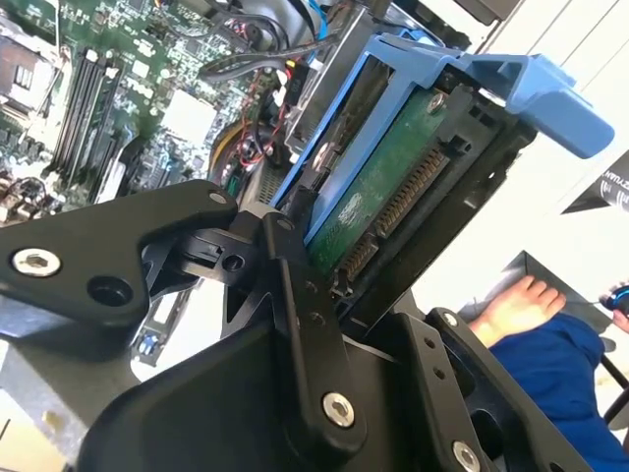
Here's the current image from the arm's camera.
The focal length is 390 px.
Q1. depth check: pixel <49, 93> vs pixel <514, 456>, which is farther
Use a full sentence.
A1. Out of pixel <49, 93> and pixel <514, 456>, the one further from the camera is pixel <49, 93>.

Q2. Does the camera see pixel <332, 44> from a shorter distance than pixel <486, 121>? Reply YES or NO.
A2. NO.

Q3. Estimate the distance from the camera to pixel <536, 306>. Use a full sentence.
A3. The estimated depth of pixel <536, 306> from the camera is 665 mm.

Q4. Farther one, pixel <496, 78> or pixel <178, 125>? Use a full sentence.
A4. Of pixel <496, 78> and pixel <178, 125>, the one farther from the camera is pixel <178, 125>.

Q5. I want to know how far pixel <178, 125> is from pixel <496, 78>. Use a full sentence.
A5. The estimated distance from pixel <496, 78> to pixel <178, 125> is 371 mm.

Q6. Can you estimate how far pixel <514, 456> is from pixel <536, 306>? Use a full sentence.
A6. The segment joining pixel <536, 306> and pixel <514, 456> has a length of 674 mm.

